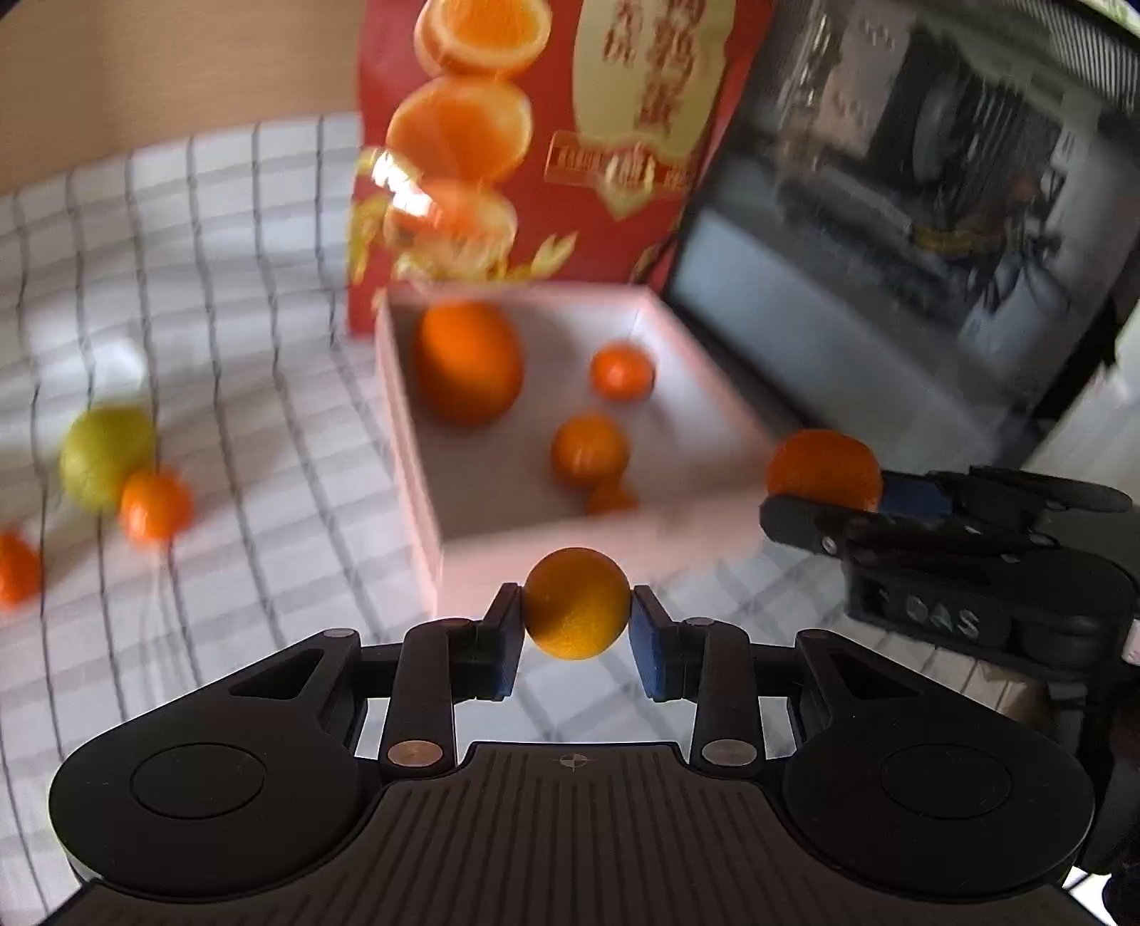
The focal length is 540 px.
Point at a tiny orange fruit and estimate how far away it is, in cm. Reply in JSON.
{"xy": [591, 448], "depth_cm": 29.8}
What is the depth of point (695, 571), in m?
0.298
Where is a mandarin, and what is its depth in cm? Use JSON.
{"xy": [469, 355], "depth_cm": 29.2}
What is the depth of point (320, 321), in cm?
34.7
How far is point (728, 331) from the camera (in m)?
0.422
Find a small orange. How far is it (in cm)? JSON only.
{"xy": [156, 506], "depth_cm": 20.8}
